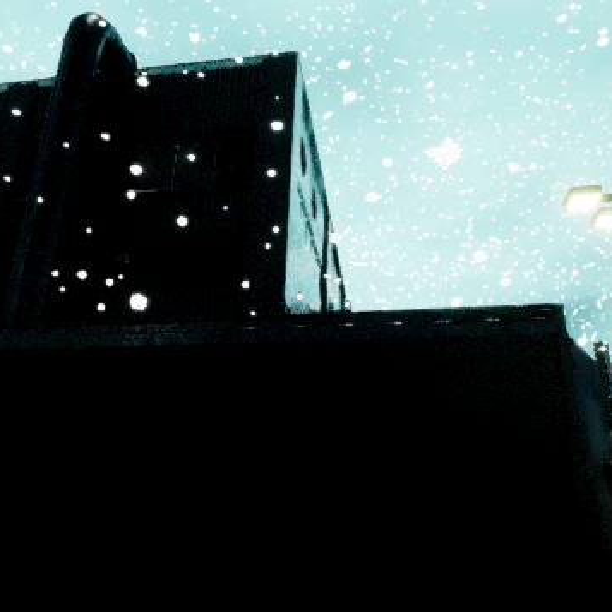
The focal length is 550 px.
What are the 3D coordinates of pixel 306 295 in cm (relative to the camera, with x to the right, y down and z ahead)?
(-2, -27, 1780)

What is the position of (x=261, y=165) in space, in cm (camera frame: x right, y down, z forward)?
(-118, -360, 1469)

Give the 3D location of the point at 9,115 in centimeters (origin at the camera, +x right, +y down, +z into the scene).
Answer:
(-887, -561, 1685)

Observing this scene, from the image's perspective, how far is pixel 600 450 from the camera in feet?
13.6

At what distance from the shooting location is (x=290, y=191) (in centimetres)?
1433

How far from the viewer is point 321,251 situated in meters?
22.1

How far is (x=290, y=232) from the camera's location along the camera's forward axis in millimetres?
14146

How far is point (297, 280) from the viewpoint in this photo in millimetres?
16231

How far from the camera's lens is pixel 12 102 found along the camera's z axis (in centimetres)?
1705

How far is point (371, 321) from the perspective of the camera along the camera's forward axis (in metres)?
4.22

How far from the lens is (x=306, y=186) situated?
18.5 meters

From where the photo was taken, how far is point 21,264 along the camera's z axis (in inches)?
491

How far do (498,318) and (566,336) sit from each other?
0.47m
